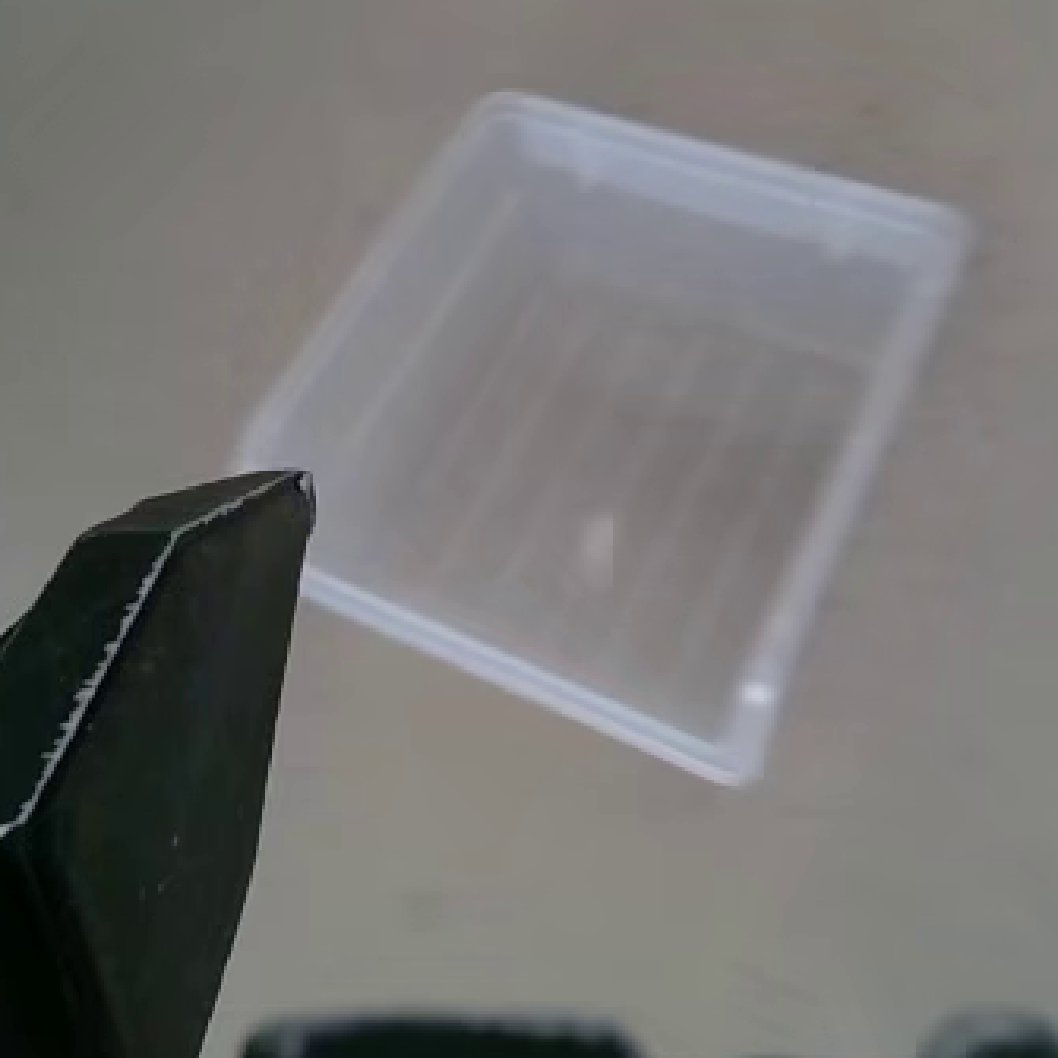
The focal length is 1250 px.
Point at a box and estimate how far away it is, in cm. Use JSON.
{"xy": [614, 443], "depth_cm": 26.4}
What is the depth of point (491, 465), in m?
0.264
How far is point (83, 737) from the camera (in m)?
0.062
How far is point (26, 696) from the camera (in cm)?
6.4
